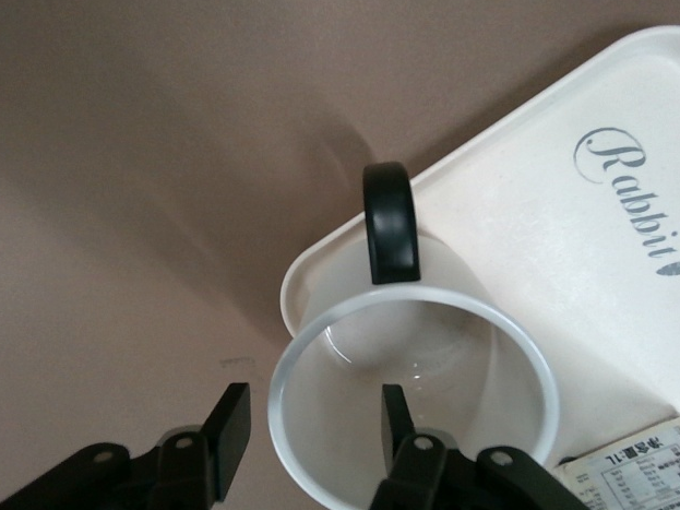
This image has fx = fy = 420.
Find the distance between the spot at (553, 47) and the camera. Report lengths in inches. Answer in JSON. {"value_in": 7.2}
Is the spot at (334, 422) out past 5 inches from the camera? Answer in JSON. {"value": true}
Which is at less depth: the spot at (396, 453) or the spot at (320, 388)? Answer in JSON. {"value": "spot at (396, 453)"}
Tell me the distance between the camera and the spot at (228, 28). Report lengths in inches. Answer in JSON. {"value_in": 7.4}
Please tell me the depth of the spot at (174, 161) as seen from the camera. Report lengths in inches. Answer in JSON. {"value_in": 8.1}
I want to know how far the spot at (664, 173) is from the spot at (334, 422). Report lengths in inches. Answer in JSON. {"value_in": 7.3}
